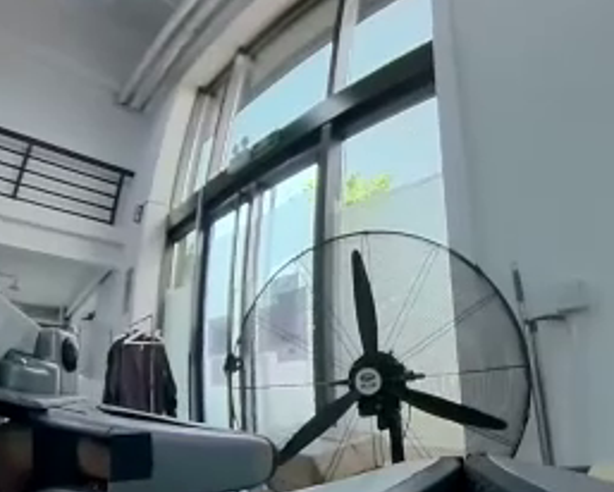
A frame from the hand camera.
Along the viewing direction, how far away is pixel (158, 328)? Somewhere near 3.71 meters.
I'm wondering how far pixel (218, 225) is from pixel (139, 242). roughly 1.21 meters
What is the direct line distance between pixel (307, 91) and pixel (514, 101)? About 1.89 meters.
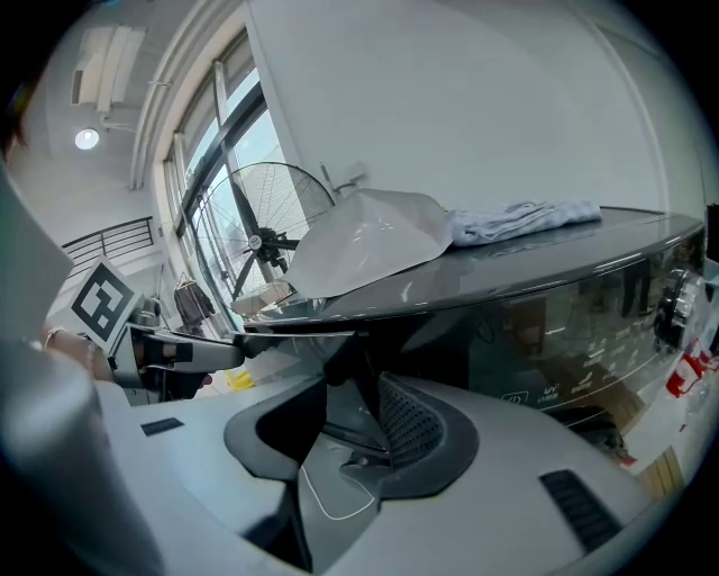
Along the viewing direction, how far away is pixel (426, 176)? Somewhere near 0.63 meters.
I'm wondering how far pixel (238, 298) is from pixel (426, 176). roughly 1.27 meters
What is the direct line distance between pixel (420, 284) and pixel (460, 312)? About 0.04 meters.
